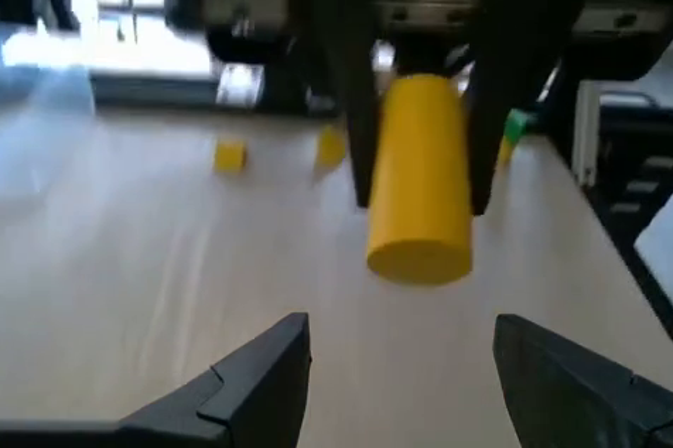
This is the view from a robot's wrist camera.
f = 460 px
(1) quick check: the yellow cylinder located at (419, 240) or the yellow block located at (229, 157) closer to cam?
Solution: yellow cylinder
